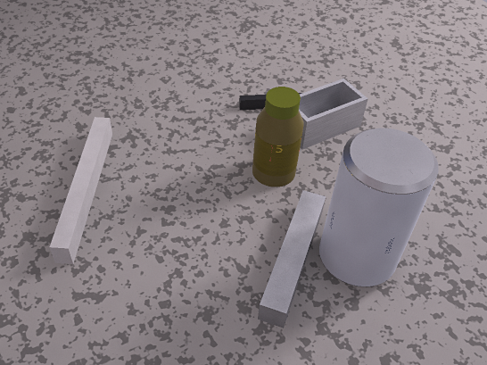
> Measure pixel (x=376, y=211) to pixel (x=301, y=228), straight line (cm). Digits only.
9.5
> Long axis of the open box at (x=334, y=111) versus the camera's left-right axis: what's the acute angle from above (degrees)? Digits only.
31
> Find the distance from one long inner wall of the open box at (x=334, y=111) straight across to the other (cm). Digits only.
3.1
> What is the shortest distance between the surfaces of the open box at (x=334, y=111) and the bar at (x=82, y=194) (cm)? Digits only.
18.1
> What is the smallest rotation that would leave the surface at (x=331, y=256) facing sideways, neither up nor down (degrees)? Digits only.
0
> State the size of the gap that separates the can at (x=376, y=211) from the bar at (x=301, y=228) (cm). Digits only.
0.7
